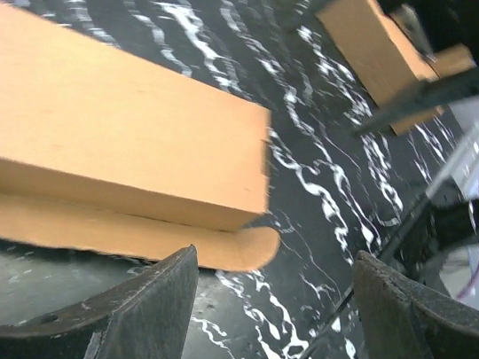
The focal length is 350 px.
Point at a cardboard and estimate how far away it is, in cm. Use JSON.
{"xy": [129, 159], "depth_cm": 21.0}
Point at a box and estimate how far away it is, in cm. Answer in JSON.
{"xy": [379, 52], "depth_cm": 43.1}
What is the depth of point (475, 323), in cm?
7.2
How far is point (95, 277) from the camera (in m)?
0.231
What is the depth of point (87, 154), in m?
0.197
